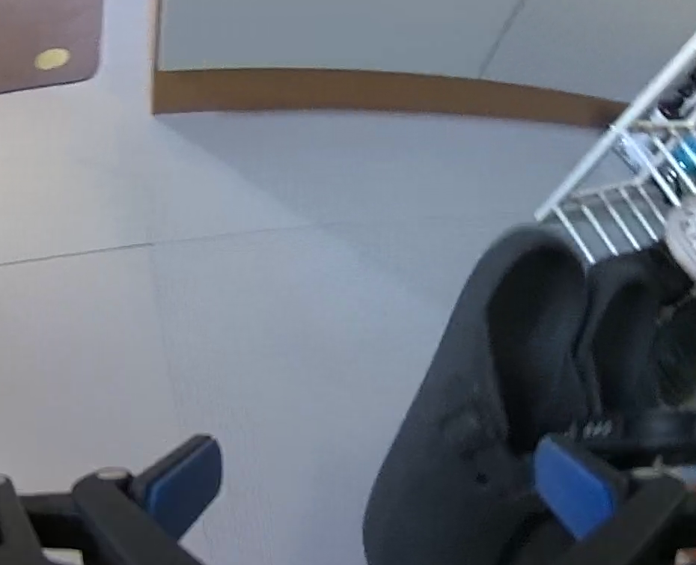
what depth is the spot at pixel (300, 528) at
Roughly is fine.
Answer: The depth is 50 cm.
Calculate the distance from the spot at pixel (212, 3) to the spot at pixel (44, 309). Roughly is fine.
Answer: roughly 40 cm
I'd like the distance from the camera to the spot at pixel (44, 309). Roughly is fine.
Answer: 55 cm.
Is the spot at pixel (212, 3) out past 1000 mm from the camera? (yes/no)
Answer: no
